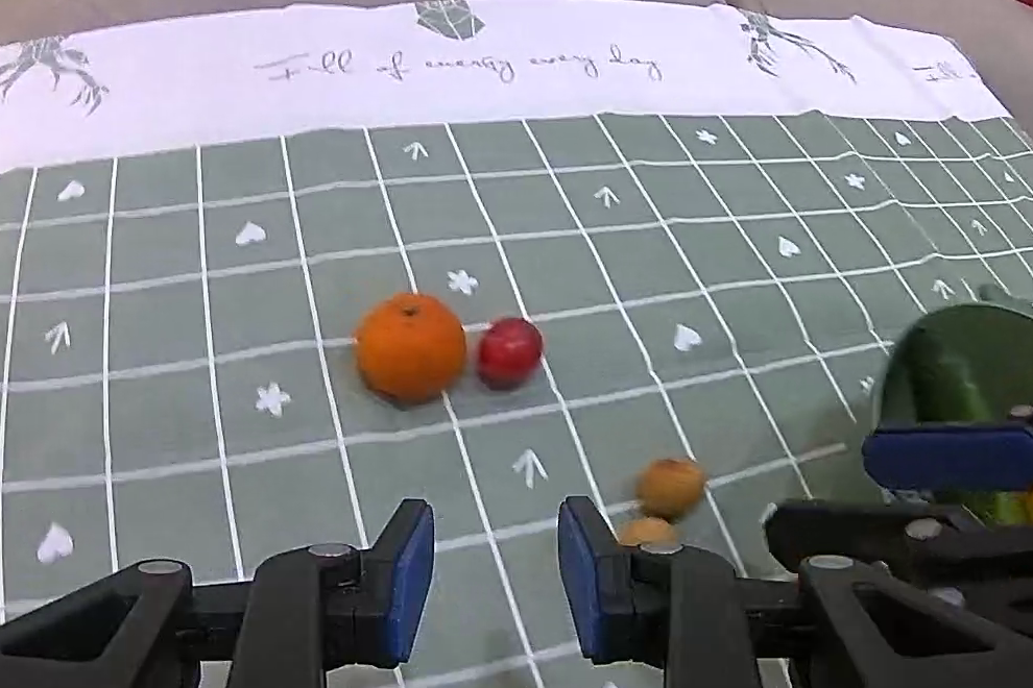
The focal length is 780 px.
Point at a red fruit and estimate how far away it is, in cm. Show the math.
Location: (507, 352)
Opposite edges: (481, 379), (534, 326)
Span in pixels = sqrt((534 - 481)^2 + (379 - 326)^2) = 75 px
Physical span: about 3.1 cm
Depth = focal length * physical span / span in pixels = 780 * 3.1 / 75 = 32.2 cm
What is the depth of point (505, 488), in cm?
30.3
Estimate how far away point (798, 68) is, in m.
0.567
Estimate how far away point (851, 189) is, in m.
0.472
